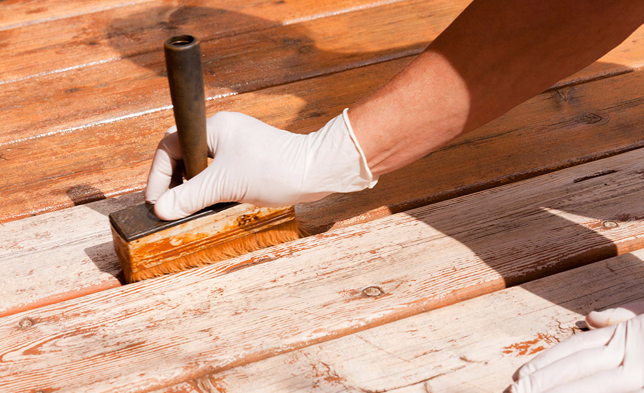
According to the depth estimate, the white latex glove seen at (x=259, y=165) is 75.5 cm from the camera.
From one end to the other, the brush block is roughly 15.2 cm.
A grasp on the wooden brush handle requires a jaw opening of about 2.5 cm.
